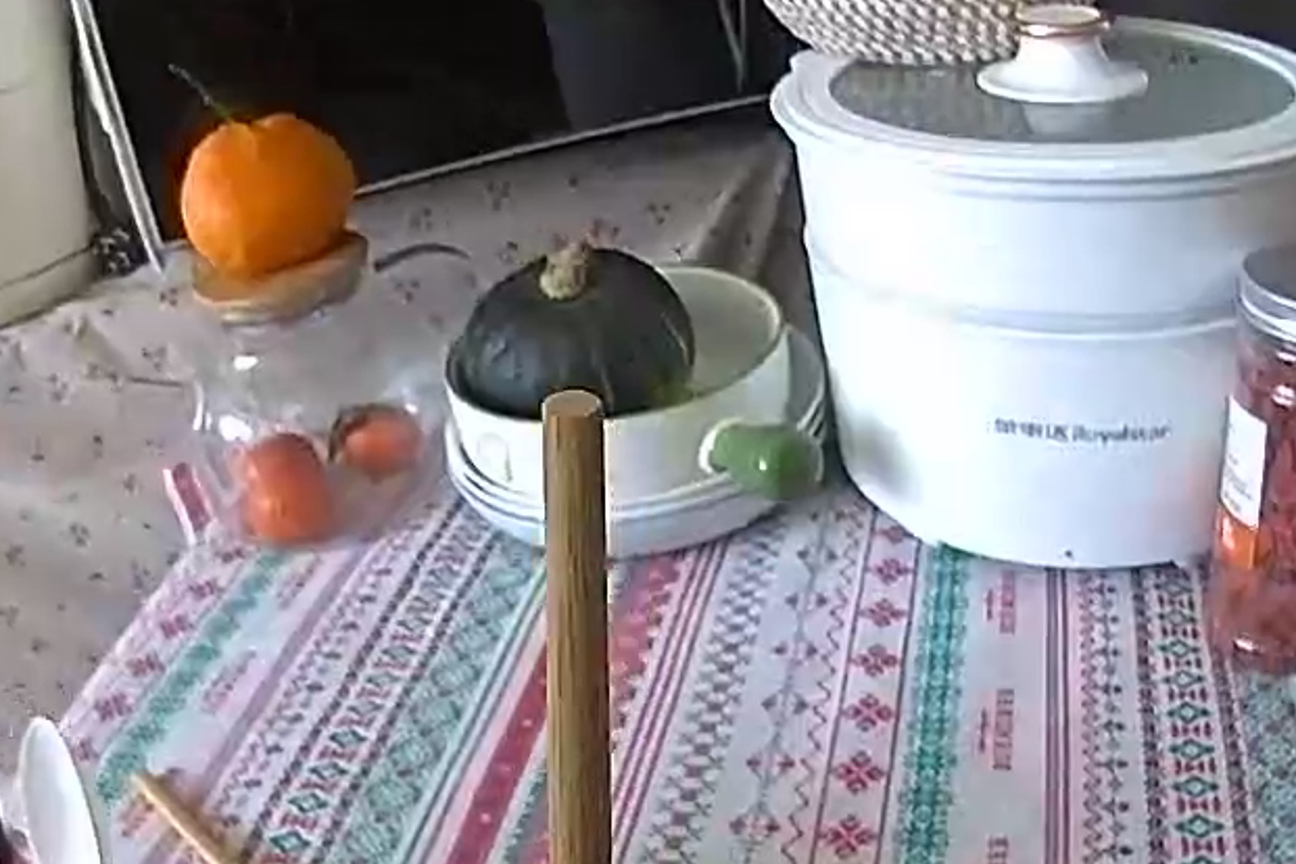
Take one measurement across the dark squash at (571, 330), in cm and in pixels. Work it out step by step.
Actual size: about 9.9 cm
Edge pixels: (461, 333), (692, 328)
Apparent size = sqrt((692 - 461)^2 + (333 - 328)^2) = 231 px
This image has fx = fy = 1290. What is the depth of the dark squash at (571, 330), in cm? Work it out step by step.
Distance = focal length * actual size / apparent size = 1290 * 9.9 / 231 = 55.3 cm
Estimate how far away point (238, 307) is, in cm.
55.6
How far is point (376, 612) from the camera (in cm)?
55.5
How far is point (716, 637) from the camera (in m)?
0.50
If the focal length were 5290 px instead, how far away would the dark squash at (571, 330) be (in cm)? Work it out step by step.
Distance = focal length * actual size / apparent size = 5290 * 9.9 / 231 = 226.7 cm
